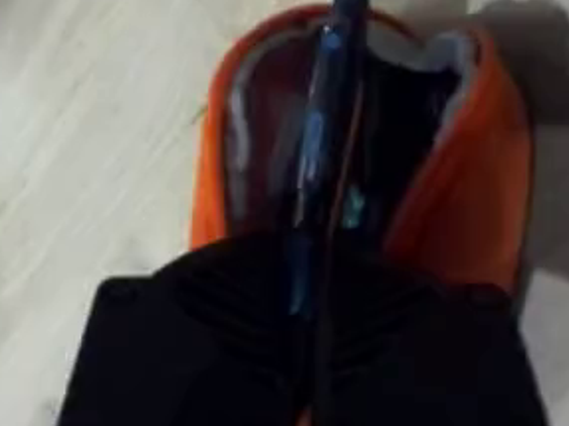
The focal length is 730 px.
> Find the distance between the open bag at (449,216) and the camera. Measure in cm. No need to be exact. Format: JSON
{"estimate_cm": 20}
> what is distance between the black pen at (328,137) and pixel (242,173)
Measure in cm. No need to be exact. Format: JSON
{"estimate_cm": 5}
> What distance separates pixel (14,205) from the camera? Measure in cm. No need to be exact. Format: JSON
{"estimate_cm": 42}
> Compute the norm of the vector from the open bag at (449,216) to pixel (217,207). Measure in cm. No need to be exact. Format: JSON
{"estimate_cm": 7}
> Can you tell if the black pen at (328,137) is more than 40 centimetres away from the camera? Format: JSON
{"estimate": false}
